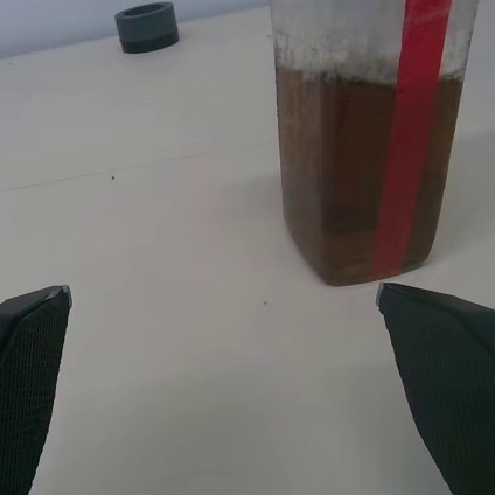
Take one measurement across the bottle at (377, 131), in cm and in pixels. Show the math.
True span ≈ 6.0 cm
Edges: (278, 131), (454, 131)
Apparent span = 454 − 278 = 176 px
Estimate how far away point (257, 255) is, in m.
0.20
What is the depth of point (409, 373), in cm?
9.0
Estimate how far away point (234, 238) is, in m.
0.21
